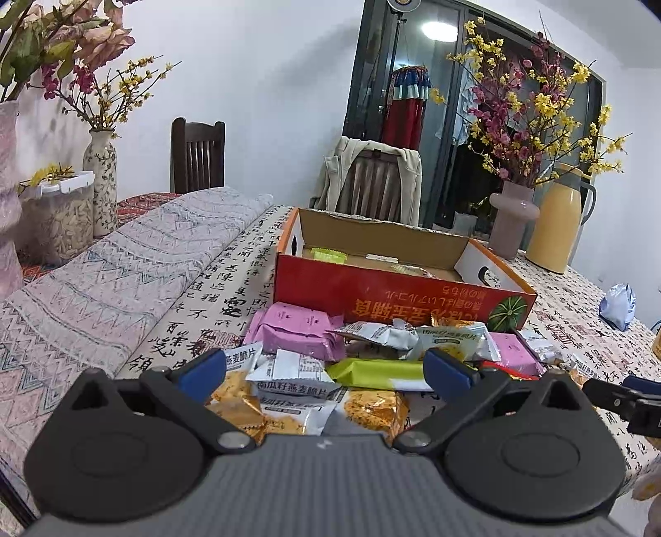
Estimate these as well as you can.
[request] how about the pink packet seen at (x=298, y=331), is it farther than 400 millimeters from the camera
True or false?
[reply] False.
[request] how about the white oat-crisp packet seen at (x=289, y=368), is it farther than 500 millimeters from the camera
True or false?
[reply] False.
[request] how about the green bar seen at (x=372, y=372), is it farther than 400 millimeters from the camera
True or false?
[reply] False.
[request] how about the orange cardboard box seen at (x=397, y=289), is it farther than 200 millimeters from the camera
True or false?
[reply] True.
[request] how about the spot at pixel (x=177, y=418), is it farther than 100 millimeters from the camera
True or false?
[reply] False.
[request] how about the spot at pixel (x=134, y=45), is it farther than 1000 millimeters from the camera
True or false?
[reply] False.
